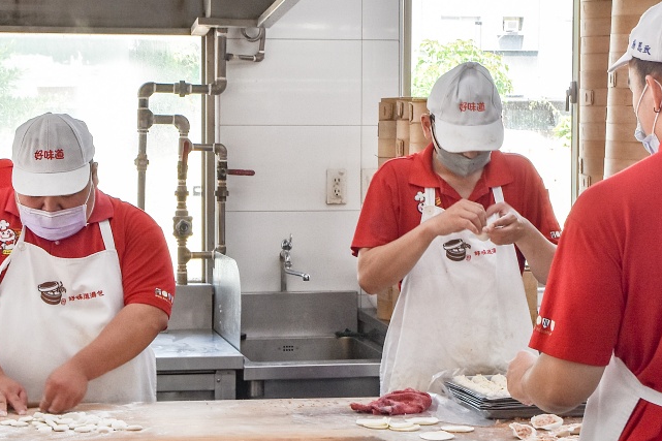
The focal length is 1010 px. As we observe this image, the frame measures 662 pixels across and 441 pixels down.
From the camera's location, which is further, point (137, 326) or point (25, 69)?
point (25, 69)

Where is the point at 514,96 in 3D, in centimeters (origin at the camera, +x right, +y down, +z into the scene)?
(87, -59, 480)

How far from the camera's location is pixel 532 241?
2.84m

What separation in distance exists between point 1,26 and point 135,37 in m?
0.56

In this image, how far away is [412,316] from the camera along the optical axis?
10.0 feet

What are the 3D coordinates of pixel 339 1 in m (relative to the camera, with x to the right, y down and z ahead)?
(0.04, -0.96, 4.41)

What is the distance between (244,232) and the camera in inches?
174

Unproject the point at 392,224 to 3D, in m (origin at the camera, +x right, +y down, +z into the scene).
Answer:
(0.18, 0.01, 3.03)

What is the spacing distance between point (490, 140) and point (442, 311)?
529mm

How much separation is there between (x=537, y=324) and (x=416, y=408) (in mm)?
859

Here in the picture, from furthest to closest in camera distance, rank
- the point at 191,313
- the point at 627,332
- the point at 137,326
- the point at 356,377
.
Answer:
the point at 191,313 → the point at 356,377 → the point at 137,326 → the point at 627,332

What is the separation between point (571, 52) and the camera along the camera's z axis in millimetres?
4826

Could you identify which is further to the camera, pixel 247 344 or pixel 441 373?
pixel 247 344

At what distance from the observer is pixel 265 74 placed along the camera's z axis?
4.37 m

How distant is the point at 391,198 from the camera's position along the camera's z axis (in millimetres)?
3037

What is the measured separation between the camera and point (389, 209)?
3.03 m

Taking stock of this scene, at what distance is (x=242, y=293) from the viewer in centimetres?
441

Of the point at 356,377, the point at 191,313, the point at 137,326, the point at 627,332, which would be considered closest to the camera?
the point at 627,332

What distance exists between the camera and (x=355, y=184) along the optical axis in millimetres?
4497

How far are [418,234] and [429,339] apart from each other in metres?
0.40

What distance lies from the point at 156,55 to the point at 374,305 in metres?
1.47

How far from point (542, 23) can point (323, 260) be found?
1546mm

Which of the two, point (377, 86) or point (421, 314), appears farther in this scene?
point (377, 86)
